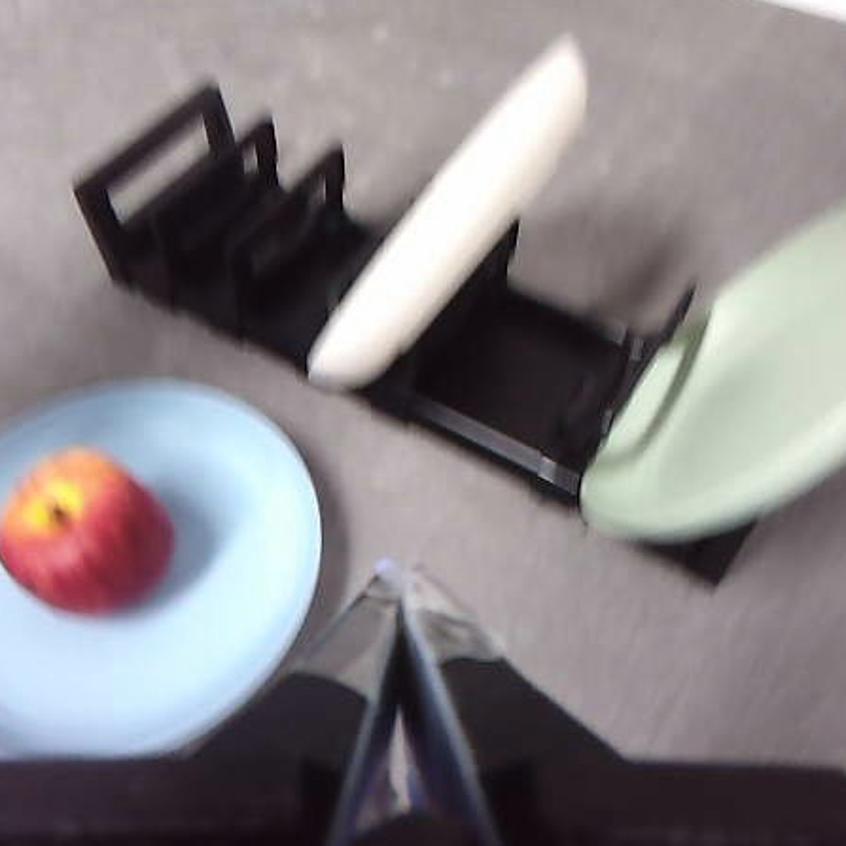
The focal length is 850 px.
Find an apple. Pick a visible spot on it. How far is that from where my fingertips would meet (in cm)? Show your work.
Where the fingertips would meet: at (400, 593), depth ≈ 13.4 cm
Apple: at (86, 536), depth ≈ 36.3 cm
Ahead = object depth - fingertip depth = 36.3 - 13.4 = 22.9 cm
Right of the fingertips ≈ -13.4 cm
Down from the fingertips ≈ 2.0 cm
Straight-line distance = sqrt(ahead^2 + right^2 + down^2) = sqrt(22.9^2 + (-13.4)^2 + 2.0^2) = 26.6 cm
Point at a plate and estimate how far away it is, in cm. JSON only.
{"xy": [14, 676], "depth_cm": 39.1}
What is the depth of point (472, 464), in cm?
45.8
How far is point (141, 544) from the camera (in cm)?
38.0
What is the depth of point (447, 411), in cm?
45.4
